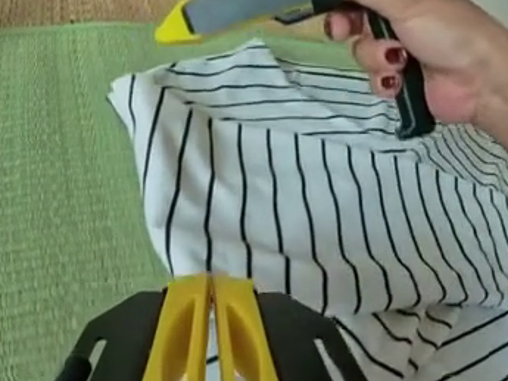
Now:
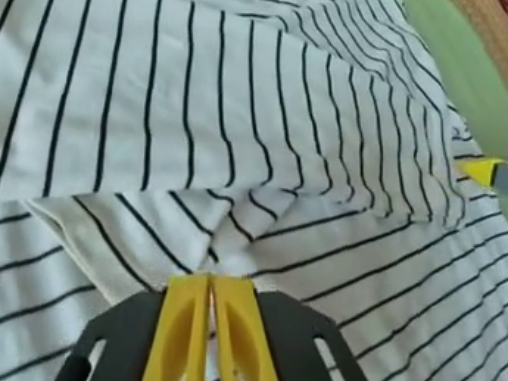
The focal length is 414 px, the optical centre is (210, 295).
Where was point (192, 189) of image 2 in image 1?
[389, 310]
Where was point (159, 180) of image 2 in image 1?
[364, 305]
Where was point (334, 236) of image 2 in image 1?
[493, 337]
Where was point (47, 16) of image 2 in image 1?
[243, 164]
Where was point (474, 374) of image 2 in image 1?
out of view
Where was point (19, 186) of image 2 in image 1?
hidden
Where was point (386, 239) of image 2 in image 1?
out of view
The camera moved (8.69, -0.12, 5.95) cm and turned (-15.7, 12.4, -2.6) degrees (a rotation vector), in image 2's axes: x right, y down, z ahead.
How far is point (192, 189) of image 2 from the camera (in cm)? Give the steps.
In image 1: (389, 310)
Lens distortion: too large to triangulate
Depth ≈ 27.6 cm
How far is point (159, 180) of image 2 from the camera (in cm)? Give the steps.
In image 1: (364, 305)
Lens distortion: too large to triangulate
Depth ≈ 26.3 cm
